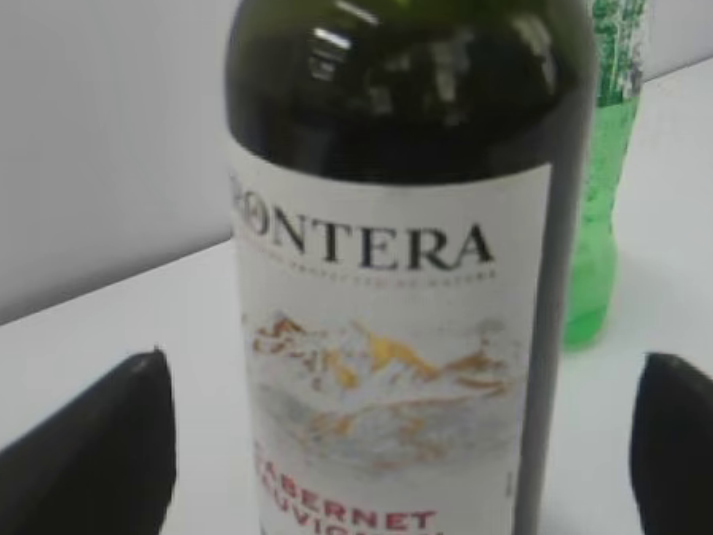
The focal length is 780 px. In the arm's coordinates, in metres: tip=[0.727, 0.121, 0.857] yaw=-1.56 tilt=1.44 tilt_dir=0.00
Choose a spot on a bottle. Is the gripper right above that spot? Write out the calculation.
Bottle: pixel (412, 48)
Going straight down, the gripper lands at: (401, 415)
Error right in the image ~ -0.004 m
Error up in the image ~ 0.006 m
Image right, in the arm's axes = (cos(yaw), sin(yaw)) = (cos(-1.56), sin(-1.56)) = (0.011, -1.000)
Image up, in the arm's axes = (-sin(yaw), cos(yaw)) = (1.000, 0.011)
Move = error right * image right + error up * image up = -0.004 * (0.011, -1.000) + 0.006 * (1.000, 0.011) = (0.006, 0.004) m
Goal = tip + move = (0.727, 0.121) + (0.006, 0.004) = (0.733, 0.125) m
Length of the move = sqrt(0.006**2 + 0.004**2) = 0.007 m
Lined up (within 0.02 m)? 0.007 < 0.02, so yes
